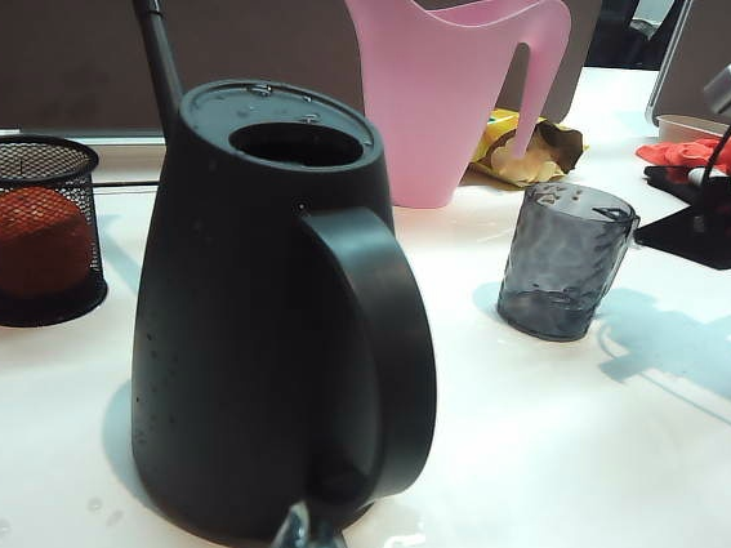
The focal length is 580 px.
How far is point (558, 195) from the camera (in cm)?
43.4
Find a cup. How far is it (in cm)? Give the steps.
Location: (575, 228)
Edges: (546, 338), (587, 187)
Size in pixels = √((587 − 546)² + (338 − 187)²) = 156 px
True size ≈ 11.5 cm
Distance from the camera = focal length × true size / size in pixels = 580 × 11.5 / 156 = 42.8 cm
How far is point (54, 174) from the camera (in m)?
0.388
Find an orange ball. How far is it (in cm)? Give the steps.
Location: (31, 235)
Edges: (20, 188), (43, 294)
Size in pixels = √((43 − 20)² + (294 − 188)²) = 108 px
True size ≈ 6.7 cm
Distance from the camera = focal length × true size / size in pixels = 580 × 6.7 / 108 = 36.0 cm
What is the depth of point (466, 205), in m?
0.660
